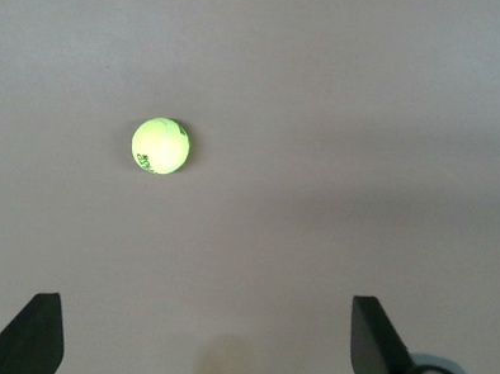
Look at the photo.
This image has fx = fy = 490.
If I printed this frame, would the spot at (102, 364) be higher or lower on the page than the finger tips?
lower
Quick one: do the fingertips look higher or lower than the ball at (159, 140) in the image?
lower
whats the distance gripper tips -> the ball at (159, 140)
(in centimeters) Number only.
42.8
